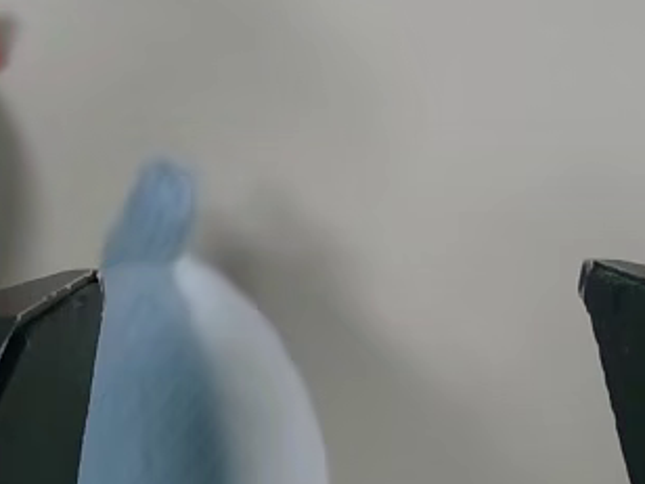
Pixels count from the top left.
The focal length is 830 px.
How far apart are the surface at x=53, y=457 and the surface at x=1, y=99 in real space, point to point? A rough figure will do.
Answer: 18 centimetres
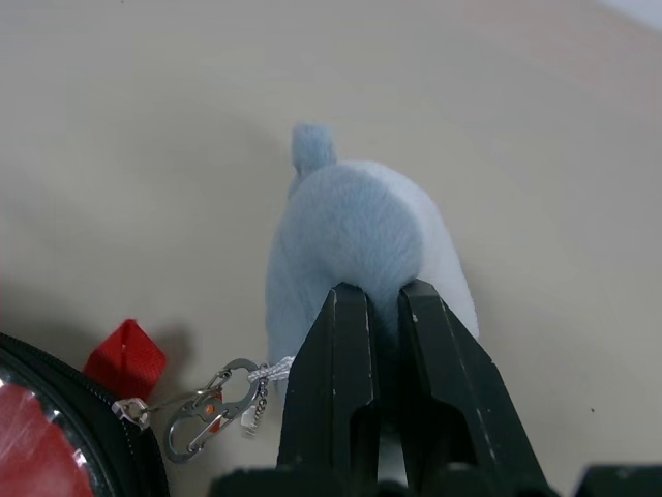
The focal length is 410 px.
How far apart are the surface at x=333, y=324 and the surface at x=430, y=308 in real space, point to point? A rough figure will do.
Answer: 2 centimetres
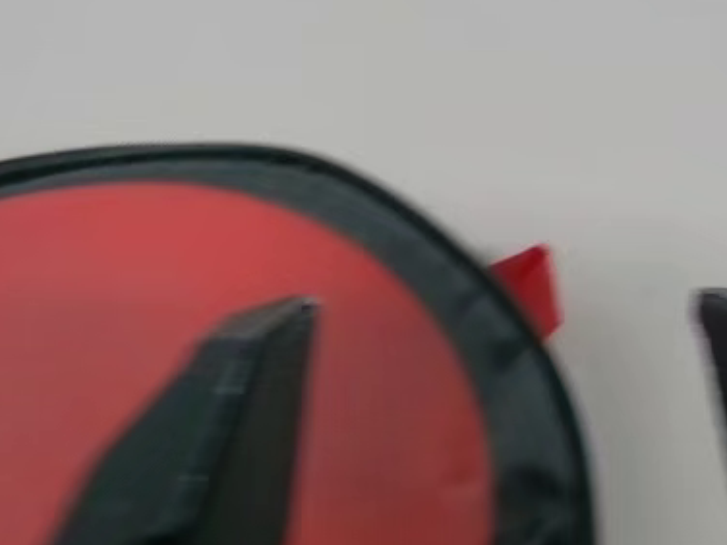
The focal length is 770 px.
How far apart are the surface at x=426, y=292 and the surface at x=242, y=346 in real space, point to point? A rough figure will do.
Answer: 8 centimetres
